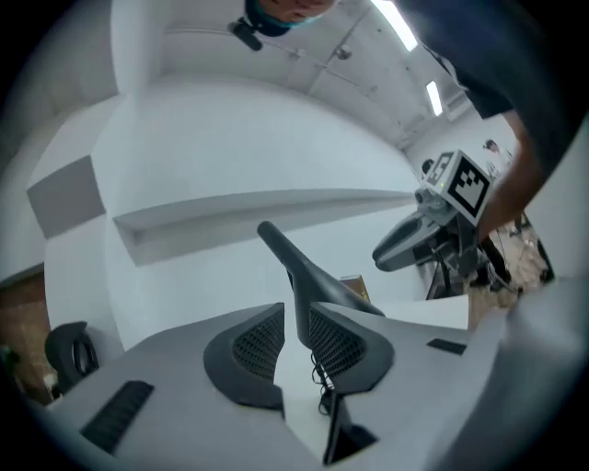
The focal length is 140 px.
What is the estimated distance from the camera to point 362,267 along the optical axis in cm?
89.9

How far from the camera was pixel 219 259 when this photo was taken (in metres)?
0.538

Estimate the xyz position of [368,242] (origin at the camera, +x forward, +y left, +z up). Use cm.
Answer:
(103.0, -58.4, -5.6)

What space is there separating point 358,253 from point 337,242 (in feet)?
0.668

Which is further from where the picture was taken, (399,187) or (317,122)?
(399,187)

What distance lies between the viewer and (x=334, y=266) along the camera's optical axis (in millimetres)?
792

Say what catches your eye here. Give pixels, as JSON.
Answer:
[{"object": "lamp", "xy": [299, 267]}]

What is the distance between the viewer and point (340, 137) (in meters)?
1.185

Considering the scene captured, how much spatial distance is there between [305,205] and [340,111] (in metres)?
2.060

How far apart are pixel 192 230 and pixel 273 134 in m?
0.701

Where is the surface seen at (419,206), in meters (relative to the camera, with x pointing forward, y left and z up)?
(0.173, -0.194, 0.046)

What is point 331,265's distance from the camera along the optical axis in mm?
785

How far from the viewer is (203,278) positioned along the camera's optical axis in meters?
0.484

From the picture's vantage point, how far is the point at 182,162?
434 millimetres

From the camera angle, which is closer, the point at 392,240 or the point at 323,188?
the point at 392,240

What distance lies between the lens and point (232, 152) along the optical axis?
0.557 metres

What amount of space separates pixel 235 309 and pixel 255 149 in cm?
74.7

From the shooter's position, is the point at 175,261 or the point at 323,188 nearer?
the point at 175,261
